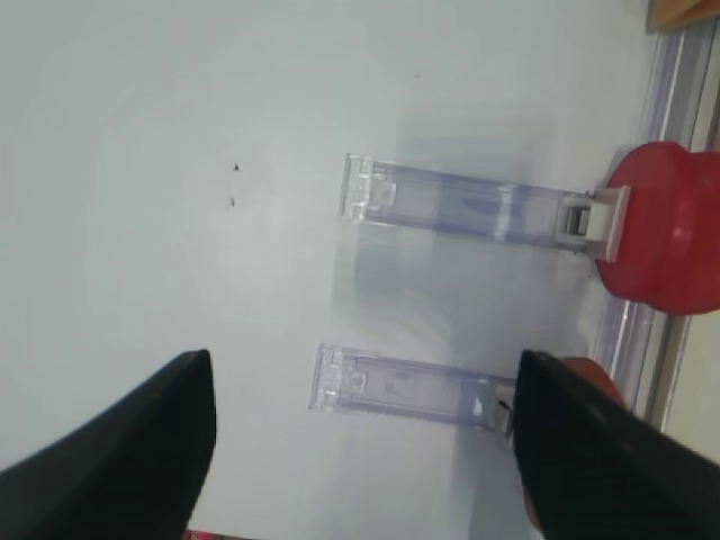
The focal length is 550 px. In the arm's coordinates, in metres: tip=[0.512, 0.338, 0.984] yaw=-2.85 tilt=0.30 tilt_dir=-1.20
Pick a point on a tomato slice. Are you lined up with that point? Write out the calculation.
Tomato slice: at (665, 242)
Going straight down, the gripper lands at: (368, 266)
Error right in the image ≈ 0.132 m
Error up in the image ≈ 0.019 m
Image right, in the arm's axes = (cos(yaw), sin(yaw)) = (cos(-2.85), sin(-2.85)) = (-0.958, -0.287)
Image up, in the arm's axes = (-sin(yaw), cos(yaw)) = (0.287, -0.958)
Move = error right × image right + error up × image up = 0.132 × (-0.958, -0.287) + 0.019 × (0.287, -0.958) = (-0.121, -0.056) m
Target = tip + move = (0.512, 0.338) + (-0.121, -0.056) = (0.391, 0.282) m
Length of the move = √((-0.121)² + (-0.056)²) = 0.133 m
Lined up (within 0.02 m)? 0.133 ≥ 0.02, so no
